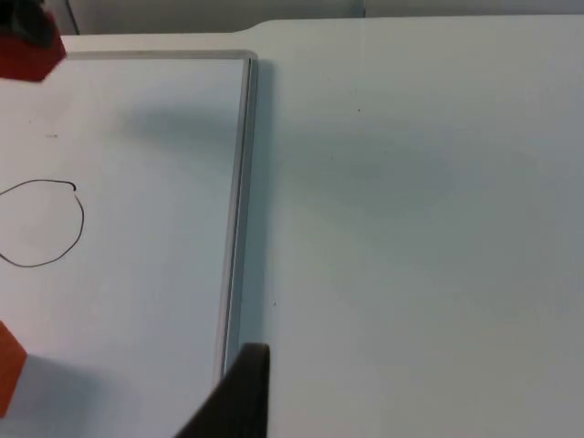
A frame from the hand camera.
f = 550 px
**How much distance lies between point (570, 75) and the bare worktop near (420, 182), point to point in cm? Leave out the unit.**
25.5

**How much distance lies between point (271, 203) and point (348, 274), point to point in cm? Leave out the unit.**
10.6

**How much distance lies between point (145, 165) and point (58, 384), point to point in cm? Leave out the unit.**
22.7

